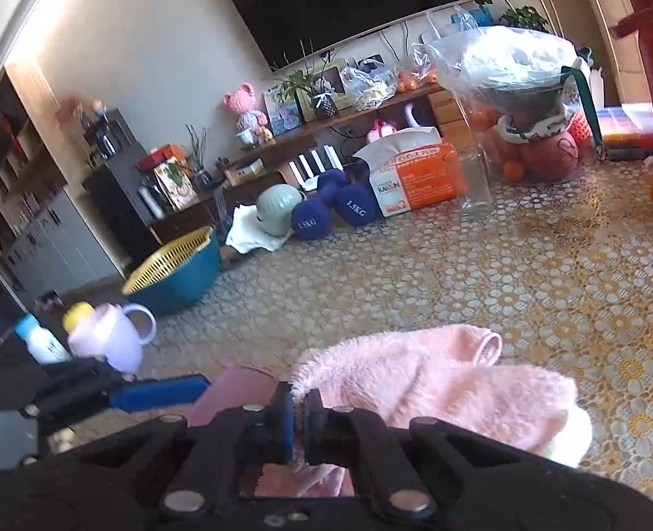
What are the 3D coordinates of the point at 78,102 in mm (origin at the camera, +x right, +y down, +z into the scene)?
(-1908, -1351, 2353)

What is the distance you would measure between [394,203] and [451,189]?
3.35 inches

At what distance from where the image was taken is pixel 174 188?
236.8 centimetres

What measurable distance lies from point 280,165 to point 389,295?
1.75 m

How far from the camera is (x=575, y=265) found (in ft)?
1.01

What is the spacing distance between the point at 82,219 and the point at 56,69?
1378mm

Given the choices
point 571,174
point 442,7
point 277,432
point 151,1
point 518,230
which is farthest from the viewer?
point 151,1

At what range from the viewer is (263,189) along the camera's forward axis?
206.3 cm

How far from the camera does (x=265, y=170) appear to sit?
206.9 cm

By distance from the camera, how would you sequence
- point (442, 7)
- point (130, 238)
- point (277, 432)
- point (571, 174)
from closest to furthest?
point (277, 432) → point (571, 174) → point (442, 7) → point (130, 238)

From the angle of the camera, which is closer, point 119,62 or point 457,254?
point 457,254

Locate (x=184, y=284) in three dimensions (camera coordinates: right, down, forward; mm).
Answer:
(-218, 27, 560)

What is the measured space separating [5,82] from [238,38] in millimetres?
2289

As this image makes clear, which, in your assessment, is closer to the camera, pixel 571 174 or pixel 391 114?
pixel 571 174

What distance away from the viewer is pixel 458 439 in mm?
76

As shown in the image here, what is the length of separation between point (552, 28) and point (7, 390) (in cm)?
199.7

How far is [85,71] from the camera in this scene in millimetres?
2239

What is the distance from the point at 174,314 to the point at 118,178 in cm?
222.7

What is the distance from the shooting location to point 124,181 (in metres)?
2.39

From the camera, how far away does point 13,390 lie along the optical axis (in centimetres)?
15.3

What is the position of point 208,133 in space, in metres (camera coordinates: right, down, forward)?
(-0.755, -0.880, 2.317)

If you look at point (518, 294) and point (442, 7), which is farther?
point (442, 7)

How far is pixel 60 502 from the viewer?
0.04 meters
